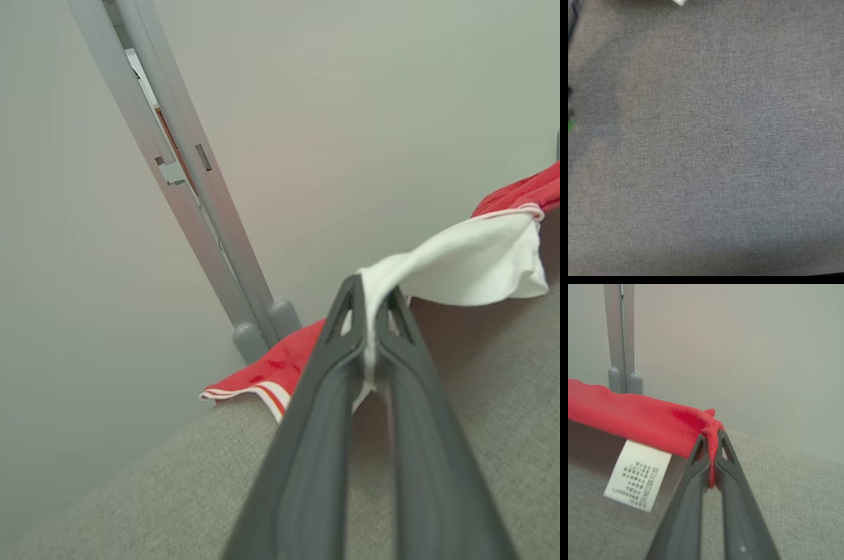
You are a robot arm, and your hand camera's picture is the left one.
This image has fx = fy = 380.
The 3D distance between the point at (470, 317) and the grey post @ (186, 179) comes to 39.7 cm.
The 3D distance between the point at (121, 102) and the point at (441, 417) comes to 50.2 cm.
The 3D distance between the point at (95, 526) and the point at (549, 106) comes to 116.0 cm.
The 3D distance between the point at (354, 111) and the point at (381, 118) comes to 5.9 cm.
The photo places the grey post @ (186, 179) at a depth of 51.5 cm.
